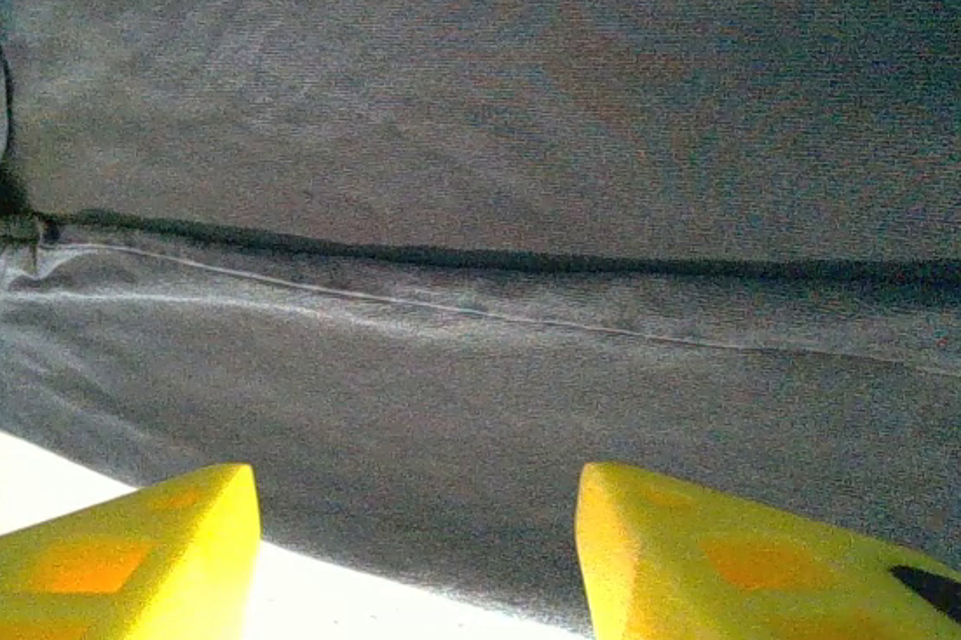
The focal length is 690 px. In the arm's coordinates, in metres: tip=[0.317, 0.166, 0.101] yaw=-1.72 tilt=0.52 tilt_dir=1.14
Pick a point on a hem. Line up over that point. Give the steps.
Hem: at (421, 288)
Where the gripper would land: (591, 282)
Offset right in the picture: about -0.047 m
Offset up in the picture: about -0.011 m
Picture right, in the arm's axes = (cos(yaw), sin(yaw)) = (cos(-1.72), sin(-1.72)) = (-0.149, -0.989)
Picture up, in the arm's axes = (-sin(yaw), cos(yaw)) = (0.989, -0.149)
Move = offset right * picture right + offset up * picture up = -0.047 * (-0.149, -0.989) + (-0.011) * (0.989, -0.149) = (-0.004, 0.048) m
Goal = tip + move = (0.317, 0.166) + (-0.004, 0.048) = (0.313, 0.214) m
Length of the move = sqrt((-0.004)^2 + 0.048^2) = 0.048 m
Lined up to begin with (within 0.02 m)? 0.048 >= 0.02, so no
